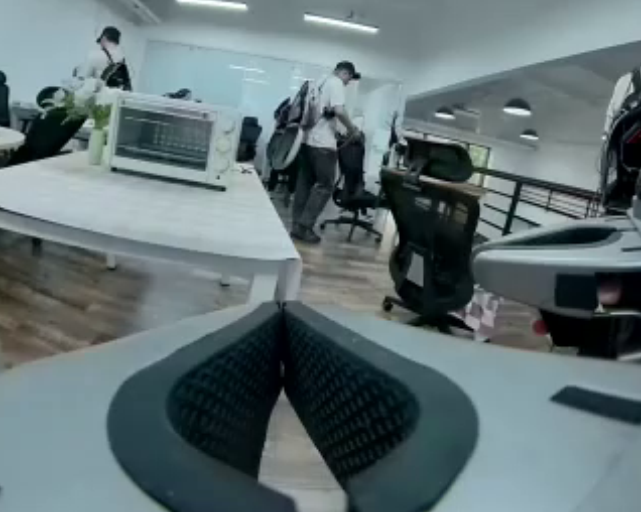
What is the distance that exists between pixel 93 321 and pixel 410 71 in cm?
654.6

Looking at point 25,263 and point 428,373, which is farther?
point 25,263

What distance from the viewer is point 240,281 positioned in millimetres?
2228

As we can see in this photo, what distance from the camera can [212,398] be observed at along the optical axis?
8.2 cm

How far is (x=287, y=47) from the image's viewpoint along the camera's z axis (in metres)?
4.93

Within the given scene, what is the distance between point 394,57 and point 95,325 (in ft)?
21.15

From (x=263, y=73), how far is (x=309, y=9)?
5.429 feet

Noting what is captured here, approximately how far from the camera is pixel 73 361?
0.222 ft

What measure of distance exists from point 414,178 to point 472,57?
13.754ft

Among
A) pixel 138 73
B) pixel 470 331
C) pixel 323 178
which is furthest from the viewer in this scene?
pixel 138 73

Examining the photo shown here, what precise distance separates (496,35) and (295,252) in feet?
15.61

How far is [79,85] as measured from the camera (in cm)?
75.8

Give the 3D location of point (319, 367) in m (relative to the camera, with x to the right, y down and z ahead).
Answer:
(0.000, 0.036, 0.100)

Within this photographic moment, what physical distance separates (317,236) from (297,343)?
3.23 m

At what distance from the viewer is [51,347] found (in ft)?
3.69

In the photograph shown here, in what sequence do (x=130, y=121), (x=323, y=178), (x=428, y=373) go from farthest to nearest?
(x=323, y=178) > (x=130, y=121) > (x=428, y=373)

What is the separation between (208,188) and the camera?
1.01 meters

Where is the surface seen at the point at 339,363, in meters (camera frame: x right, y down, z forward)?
(0.006, 0.031, 0.092)

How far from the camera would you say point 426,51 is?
16.478 feet

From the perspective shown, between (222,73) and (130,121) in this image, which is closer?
(130,121)

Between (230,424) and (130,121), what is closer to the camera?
(230,424)

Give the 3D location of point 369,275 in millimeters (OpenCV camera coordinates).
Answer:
(437, 176, 2808)

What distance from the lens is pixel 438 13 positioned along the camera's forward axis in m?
4.35
